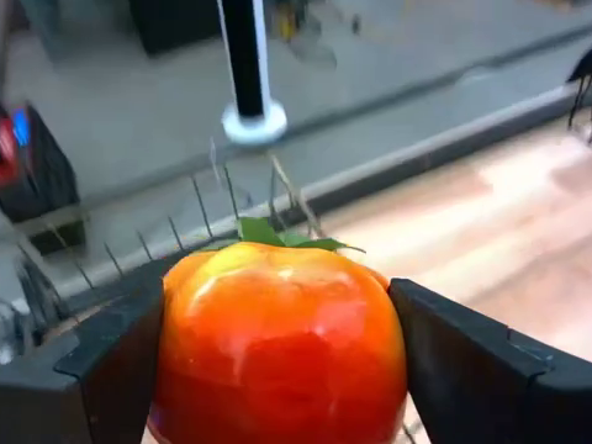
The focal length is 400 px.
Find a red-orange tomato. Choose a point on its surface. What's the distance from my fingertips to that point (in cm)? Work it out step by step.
Where the fingertips would meet: at (278, 295), depth: about 11.0 cm
Red-orange tomato: at (283, 350), depth: about 8.5 cm
Forward = object depth - fingertip depth = 8.5 - 11.0 = -2.5 cm
Right of the fingertips: about -0.1 cm
Down from the fingertips: about 0.8 cm
Distance = sqrt(forward^2 + right^2 + down^2) = sqrt((-2.5)^2 + (-0.1)^2 + 0.8^2) = 2.6 cm
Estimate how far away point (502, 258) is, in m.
0.346
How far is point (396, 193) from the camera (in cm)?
40.8
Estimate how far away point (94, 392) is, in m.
0.067
